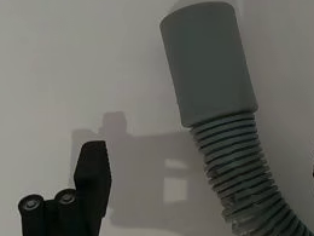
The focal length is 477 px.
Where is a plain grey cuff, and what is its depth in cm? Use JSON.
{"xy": [206, 67], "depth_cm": 14.5}
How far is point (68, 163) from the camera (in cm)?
16.7
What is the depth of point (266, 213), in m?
0.14
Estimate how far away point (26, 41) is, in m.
0.17
